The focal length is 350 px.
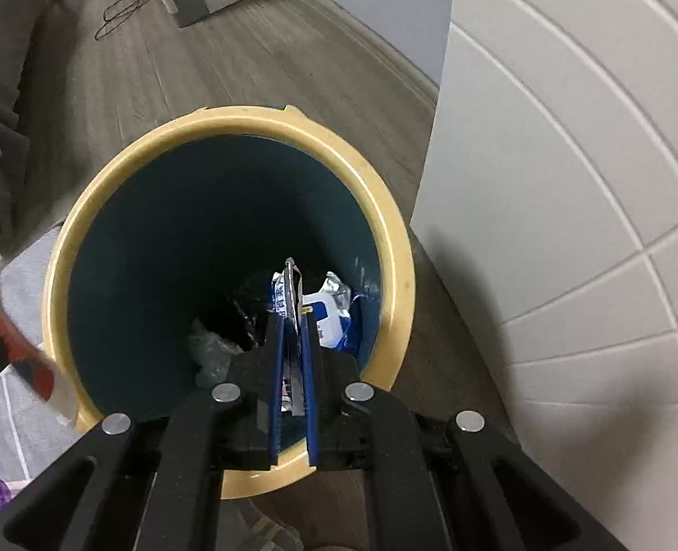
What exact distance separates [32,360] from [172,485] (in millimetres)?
107

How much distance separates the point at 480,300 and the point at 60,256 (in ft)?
1.26

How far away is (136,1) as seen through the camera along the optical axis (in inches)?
30.32

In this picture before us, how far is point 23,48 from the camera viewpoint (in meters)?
0.62

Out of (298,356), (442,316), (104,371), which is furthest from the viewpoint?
(442,316)

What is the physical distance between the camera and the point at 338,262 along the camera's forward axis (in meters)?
0.36

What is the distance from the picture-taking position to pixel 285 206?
1.026ft

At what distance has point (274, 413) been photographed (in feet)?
0.25

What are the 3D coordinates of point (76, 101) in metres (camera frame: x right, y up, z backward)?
(-0.676, 0.445, -0.636)

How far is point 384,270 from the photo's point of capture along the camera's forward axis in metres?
0.19

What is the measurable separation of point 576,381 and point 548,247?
0.11 meters

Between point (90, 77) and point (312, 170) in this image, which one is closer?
point (312, 170)

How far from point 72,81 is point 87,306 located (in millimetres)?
921

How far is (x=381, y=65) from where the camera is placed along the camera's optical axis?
528mm

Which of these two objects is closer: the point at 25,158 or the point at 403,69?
the point at 403,69

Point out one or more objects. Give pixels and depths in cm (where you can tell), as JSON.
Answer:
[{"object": "small flat blue-and-white wrapper", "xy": [280, 290]}, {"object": "white panelled door", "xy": [582, 153], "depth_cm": 13.4}, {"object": "cup", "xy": [6, 330], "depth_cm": 9.0}]

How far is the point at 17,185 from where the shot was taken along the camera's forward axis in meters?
0.54

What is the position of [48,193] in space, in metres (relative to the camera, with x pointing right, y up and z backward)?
(-0.629, 0.166, -0.554)
